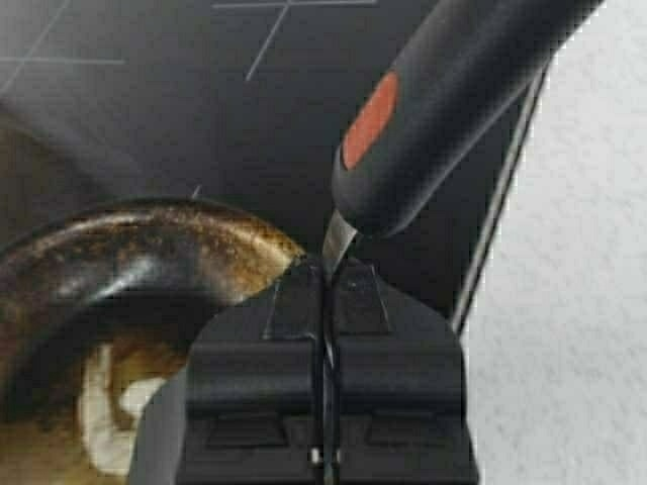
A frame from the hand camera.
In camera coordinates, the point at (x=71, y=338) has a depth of 322 mm.
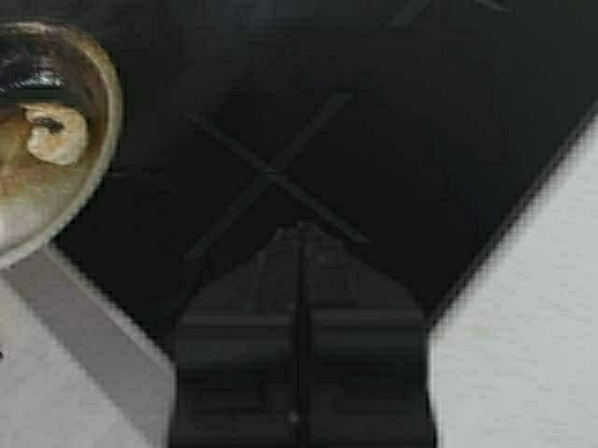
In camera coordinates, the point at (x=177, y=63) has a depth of 507 mm.
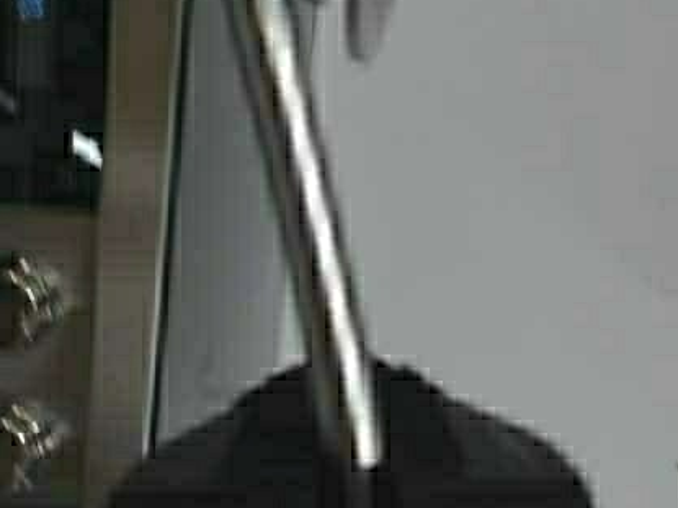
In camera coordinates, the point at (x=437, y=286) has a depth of 1124 mm.
